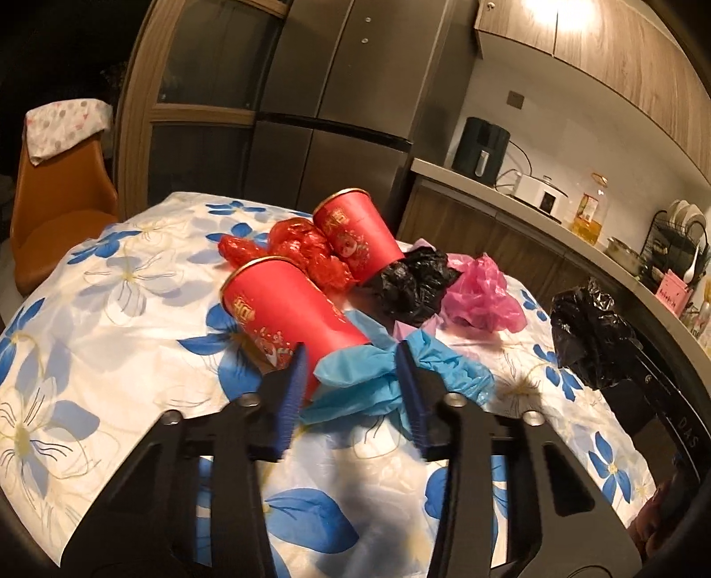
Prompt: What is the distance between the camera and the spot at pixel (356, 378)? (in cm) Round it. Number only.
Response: 12

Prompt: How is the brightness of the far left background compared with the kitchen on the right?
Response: Much darker

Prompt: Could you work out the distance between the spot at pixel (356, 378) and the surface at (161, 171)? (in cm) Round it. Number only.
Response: 112

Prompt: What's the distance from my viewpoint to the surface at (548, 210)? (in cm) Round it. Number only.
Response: 87

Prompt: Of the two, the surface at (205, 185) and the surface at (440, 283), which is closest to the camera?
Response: surface at (440, 283)

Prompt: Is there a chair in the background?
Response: Yes, on the left

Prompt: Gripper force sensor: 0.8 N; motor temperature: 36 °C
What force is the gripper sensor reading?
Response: The gripper force sensor reads 0.8 N.

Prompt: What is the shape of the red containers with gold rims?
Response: Roughly cylindrical, slightly tapered

